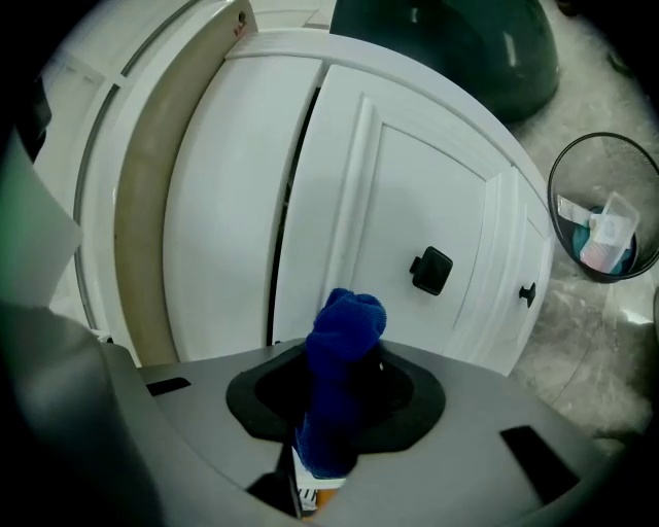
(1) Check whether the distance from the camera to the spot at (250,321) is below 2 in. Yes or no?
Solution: no
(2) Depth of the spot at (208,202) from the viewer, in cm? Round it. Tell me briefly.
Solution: From the lens, the spot at (208,202) is about 9 cm away.
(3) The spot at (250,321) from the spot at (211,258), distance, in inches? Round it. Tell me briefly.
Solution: The spot at (211,258) lies at a distance from the spot at (250,321) of about 2 in.
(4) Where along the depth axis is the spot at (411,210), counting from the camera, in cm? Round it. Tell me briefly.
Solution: The camera sees the spot at (411,210) at a depth of 11 cm.
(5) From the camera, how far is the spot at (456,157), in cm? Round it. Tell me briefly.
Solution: The z-distance from the camera to the spot at (456,157) is 10 cm.
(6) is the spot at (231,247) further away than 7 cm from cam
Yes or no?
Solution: yes
